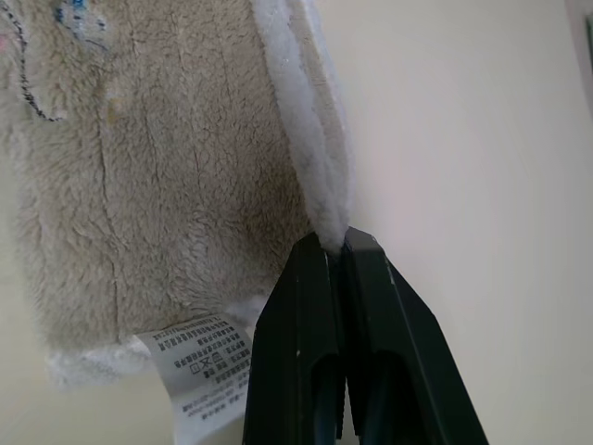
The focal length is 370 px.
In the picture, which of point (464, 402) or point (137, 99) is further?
point (137, 99)

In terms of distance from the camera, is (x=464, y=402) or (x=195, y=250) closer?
(x=464, y=402)

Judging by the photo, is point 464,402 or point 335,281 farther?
point 335,281

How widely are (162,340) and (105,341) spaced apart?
0.01 meters

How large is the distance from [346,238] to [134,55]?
0.218 feet

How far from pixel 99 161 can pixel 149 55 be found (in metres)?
0.03

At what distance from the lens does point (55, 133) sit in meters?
0.08

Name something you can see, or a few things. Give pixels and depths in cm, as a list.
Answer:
- care label (200, 361): 8.5 cm

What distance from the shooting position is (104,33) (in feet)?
0.28

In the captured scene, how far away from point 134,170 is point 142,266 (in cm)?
2.3

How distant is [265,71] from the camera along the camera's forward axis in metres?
0.10

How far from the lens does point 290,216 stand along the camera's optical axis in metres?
0.10

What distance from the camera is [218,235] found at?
9.6 centimetres

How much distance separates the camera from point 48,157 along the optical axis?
0.257 feet

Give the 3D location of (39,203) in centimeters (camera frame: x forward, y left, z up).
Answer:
(7.8, 5.5, 0.4)

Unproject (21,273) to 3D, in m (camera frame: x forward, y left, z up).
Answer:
(0.079, 0.059, -0.011)

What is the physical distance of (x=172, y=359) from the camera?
0.272 feet

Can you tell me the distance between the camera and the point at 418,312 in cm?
6.5
